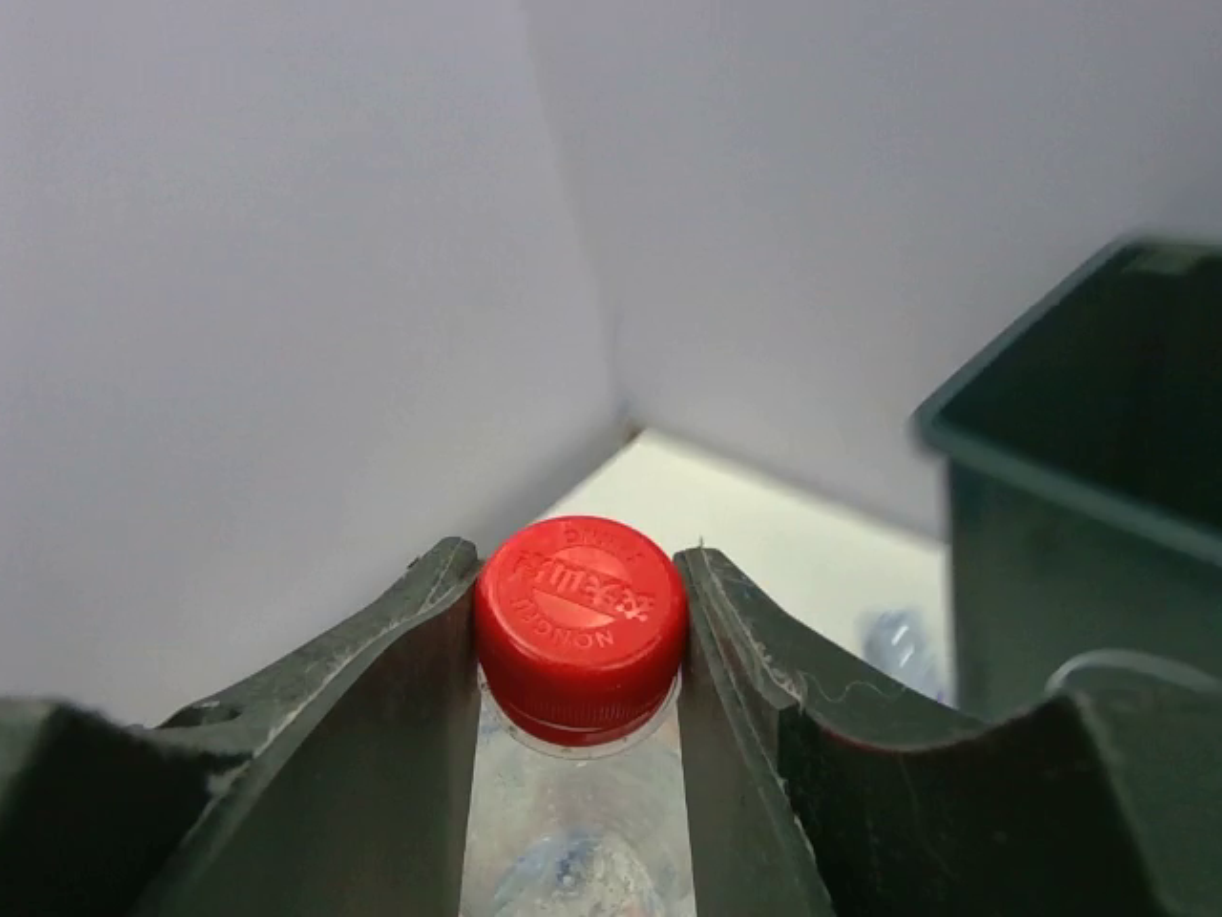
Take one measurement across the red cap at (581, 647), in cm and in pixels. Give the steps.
True size ≈ 3.4 cm
Endpoints: (581, 516), (581, 746)
Size in the image = 746 − 516 = 230 px
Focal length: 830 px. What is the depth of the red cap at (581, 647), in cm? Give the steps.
Distance from the camera = focal length × true size / size in the image = 830 × 3.4 / 230 = 12.3 cm
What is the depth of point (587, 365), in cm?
101.9
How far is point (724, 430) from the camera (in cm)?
96.0
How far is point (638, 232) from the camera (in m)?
0.88
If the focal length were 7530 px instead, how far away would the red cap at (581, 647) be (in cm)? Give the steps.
Distance from the camera = focal length × true size / size in the image = 7530 × 3.4 / 230 = 111.3 cm
